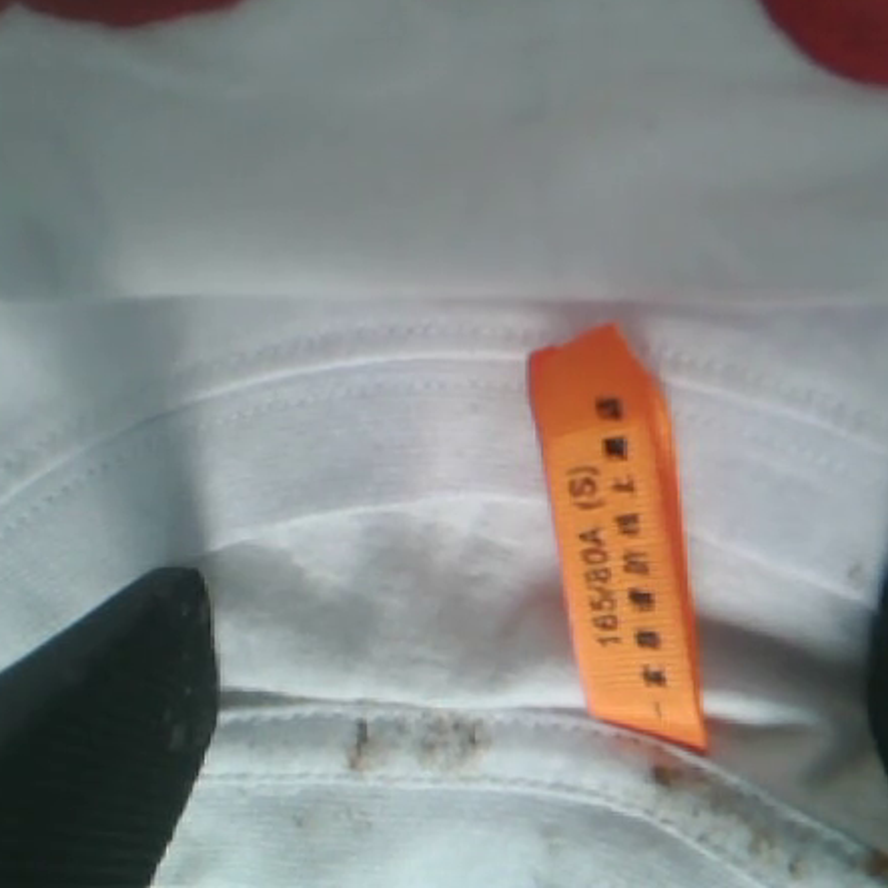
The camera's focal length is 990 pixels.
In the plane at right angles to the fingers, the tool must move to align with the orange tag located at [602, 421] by 0.006 m right and 0.030 m up.
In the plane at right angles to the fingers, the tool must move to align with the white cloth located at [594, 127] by 0.006 m right and 0.059 m up.
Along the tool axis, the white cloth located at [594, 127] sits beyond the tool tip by 0.009 m.
